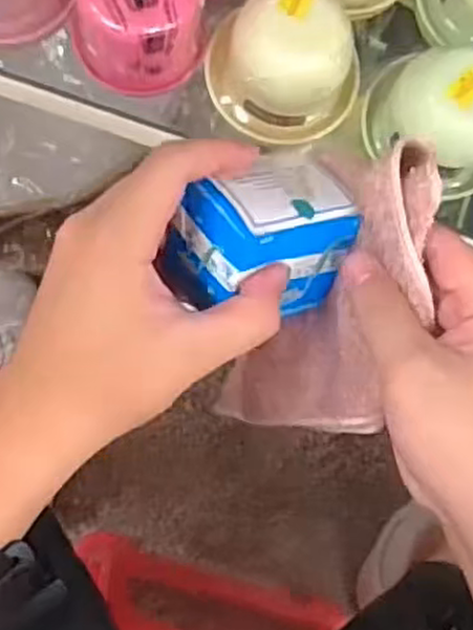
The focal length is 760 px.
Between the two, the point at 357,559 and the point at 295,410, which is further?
the point at 357,559

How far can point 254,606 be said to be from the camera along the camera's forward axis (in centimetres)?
72.5

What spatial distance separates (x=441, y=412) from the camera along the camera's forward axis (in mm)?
315

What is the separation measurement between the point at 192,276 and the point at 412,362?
10.8 centimetres

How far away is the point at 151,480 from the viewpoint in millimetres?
869

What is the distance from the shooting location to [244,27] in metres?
0.444

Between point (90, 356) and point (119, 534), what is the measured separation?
58.5 centimetres

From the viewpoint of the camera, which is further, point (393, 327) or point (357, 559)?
point (357, 559)

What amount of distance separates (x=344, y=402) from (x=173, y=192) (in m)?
0.139

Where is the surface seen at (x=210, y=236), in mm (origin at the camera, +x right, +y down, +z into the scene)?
(-12, -35, 342)

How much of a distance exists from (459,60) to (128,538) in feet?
2.012

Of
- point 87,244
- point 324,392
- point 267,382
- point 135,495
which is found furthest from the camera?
point 135,495

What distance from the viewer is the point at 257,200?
331mm

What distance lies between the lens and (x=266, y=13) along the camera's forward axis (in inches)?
17.18

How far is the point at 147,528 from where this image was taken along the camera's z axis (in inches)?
33.78

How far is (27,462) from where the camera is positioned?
0.309 meters

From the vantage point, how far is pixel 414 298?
336 millimetres

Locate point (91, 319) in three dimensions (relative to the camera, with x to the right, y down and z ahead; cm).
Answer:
(-5.9, 0.2, 30.8)

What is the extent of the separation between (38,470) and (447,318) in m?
0.188

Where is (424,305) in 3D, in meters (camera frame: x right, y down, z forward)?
(0.082, -0.004, 0.335)

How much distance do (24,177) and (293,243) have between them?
0.464 m

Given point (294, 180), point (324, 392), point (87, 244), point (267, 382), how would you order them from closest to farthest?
1. point (87, 244)
2. point (294, 180)
3. point (324, 392)
4. point (267, 382)

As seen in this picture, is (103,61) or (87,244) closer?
(87,244)
